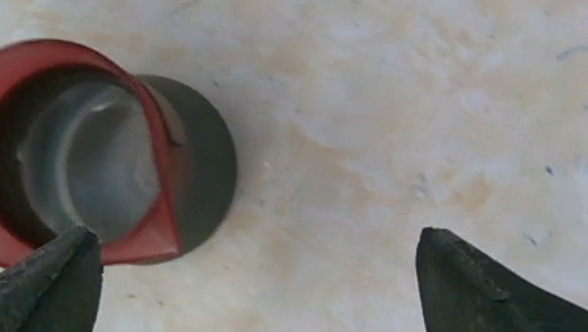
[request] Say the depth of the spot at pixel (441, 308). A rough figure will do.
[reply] 13 cm, roughly.
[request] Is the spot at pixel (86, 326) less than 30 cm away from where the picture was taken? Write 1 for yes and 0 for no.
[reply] 1
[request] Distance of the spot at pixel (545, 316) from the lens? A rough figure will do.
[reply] Looks like 9 cm.
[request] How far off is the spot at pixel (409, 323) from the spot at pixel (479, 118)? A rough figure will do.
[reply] I get 10 cm.
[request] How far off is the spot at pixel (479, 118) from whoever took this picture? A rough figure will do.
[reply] Roughly 33 cm.
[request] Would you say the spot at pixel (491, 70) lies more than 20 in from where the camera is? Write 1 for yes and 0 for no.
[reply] 0
